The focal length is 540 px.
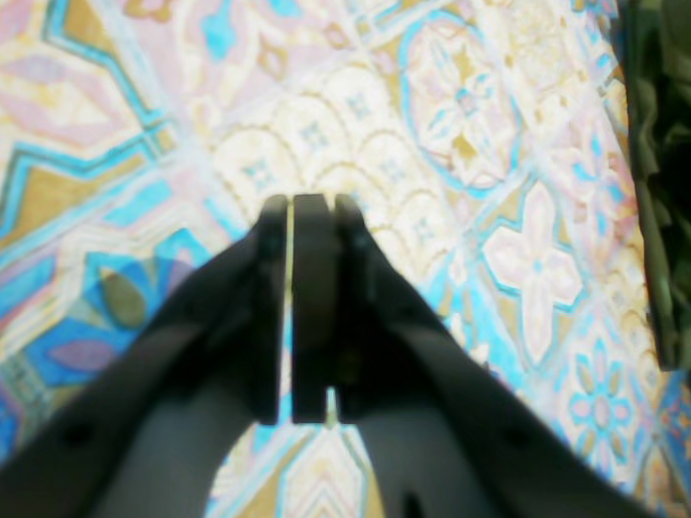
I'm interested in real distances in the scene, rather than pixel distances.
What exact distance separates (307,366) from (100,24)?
0.385ft

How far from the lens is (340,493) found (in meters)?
0.18

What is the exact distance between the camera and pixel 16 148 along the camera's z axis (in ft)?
0.42

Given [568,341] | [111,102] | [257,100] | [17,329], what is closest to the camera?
[17,329]

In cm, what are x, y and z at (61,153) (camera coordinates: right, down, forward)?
(-7.4, -2.8, 13.6)

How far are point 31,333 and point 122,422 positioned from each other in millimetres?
79

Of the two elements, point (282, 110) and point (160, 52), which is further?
point (282, 110)

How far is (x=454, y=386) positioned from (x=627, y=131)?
355 mm

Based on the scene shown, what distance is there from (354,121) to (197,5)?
0.07 metres

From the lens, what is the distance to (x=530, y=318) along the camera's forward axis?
26.3 centimetres

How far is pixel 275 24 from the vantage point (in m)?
0.19

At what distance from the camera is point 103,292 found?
0.451 ft

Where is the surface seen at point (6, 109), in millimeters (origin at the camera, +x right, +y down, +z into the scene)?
(-85, -37, 129)

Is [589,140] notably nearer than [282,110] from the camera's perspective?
No

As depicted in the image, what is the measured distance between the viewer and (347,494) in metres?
0.18

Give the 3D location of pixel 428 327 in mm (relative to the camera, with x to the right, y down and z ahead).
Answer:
(13, 11, 85)

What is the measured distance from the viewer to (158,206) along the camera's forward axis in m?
0.15

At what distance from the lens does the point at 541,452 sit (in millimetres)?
64

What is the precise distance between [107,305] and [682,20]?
0.40 metres

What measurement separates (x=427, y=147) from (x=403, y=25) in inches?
2.11

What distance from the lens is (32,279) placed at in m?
0.13

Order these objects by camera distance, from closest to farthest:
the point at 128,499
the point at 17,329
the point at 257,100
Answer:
the point at 128,499
the point at 17,329
the point at 257,100

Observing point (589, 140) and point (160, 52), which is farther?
point (589, 140)
